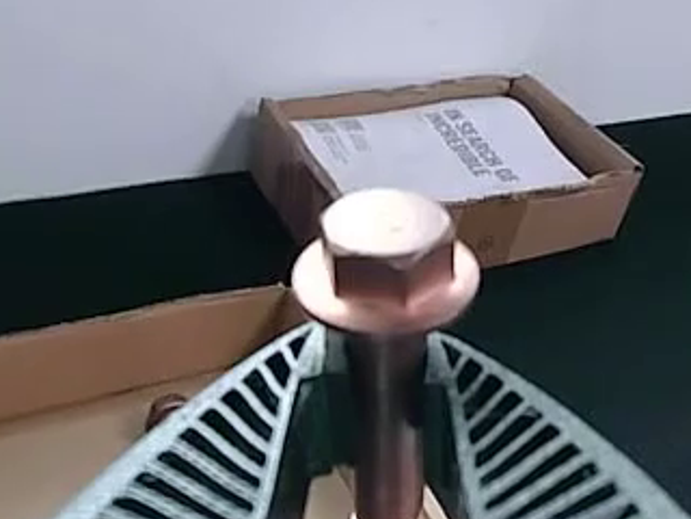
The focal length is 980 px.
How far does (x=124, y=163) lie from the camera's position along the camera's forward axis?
0.503m

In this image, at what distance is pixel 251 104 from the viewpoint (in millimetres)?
511

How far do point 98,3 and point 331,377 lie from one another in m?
0.371

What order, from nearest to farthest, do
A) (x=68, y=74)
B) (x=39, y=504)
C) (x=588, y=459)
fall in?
(x=588, y=459)
(x=39, y=504)
(x=68, y=74)

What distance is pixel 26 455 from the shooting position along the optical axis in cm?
36.5

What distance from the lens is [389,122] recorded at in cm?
51.4

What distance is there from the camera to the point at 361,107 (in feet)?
1.692

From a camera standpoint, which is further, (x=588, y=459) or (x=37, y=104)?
(x=37, y=104)

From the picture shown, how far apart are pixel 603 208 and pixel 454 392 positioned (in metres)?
0.428

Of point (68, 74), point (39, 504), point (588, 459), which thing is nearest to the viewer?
point (588, 459)

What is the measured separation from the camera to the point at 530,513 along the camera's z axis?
3.57 inches

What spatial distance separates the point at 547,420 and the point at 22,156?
1.377 ft

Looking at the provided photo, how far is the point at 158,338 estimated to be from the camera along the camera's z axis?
0.388m

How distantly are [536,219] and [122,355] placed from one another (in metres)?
0.214

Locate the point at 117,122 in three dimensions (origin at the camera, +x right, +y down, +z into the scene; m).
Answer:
(-0.110, -0.067, 0.490)

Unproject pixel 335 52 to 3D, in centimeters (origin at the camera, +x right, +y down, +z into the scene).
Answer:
(-0.5, -10.8, 51.1)

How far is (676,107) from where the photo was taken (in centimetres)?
66.2

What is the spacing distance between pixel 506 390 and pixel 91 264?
37.6cm

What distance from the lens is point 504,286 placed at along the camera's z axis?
49.8 centimetres

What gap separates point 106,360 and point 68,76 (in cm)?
15.1

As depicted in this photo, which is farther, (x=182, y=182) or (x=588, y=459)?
(x=182, y=182)

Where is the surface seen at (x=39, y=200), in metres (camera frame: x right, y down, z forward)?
(-0.145, -0.029, 0.491)
